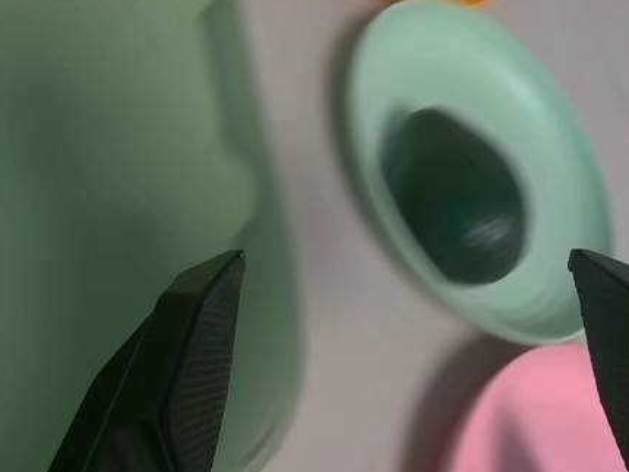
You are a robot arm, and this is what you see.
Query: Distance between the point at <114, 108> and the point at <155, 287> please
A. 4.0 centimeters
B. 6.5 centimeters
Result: B.
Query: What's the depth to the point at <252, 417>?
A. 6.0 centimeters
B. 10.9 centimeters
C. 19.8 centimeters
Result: C.
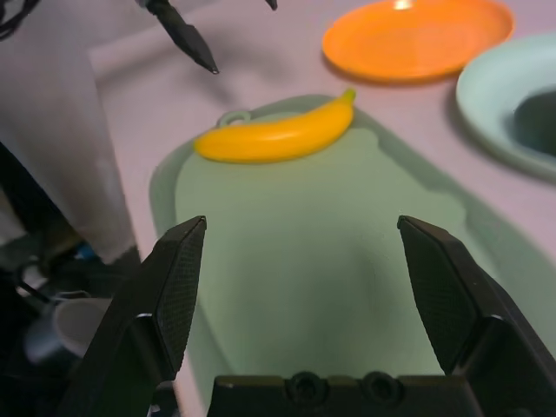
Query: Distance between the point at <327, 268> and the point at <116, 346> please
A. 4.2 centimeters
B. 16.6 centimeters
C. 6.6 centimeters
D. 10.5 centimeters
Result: B.
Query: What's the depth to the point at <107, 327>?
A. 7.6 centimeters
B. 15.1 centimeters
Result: A.
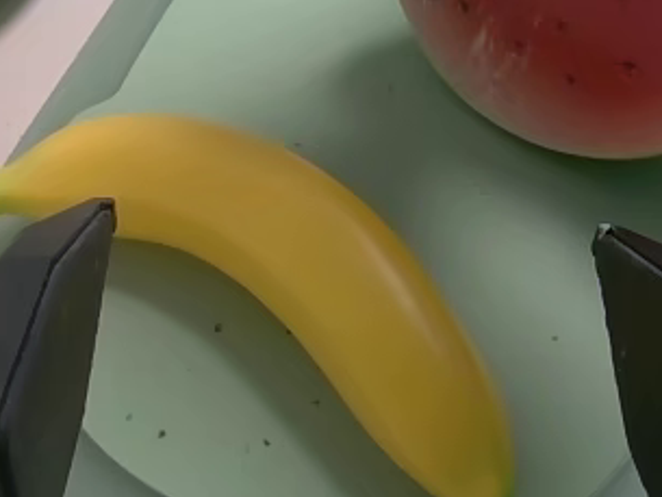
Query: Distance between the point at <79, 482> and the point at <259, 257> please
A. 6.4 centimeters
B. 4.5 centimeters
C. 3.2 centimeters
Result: A.
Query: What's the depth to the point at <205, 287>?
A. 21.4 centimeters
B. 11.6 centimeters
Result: A.
